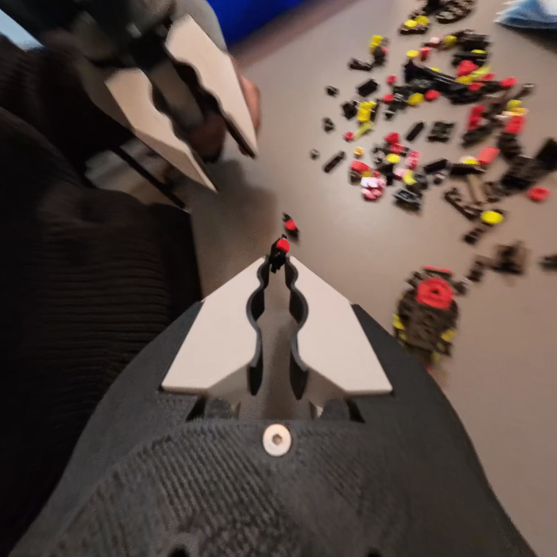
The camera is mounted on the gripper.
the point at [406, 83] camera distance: 0.22 m
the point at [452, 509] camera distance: 0.04 m
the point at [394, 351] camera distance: 0.07 m
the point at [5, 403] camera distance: 0.12 m
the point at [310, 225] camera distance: 0.20 m
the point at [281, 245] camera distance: 0.14 m
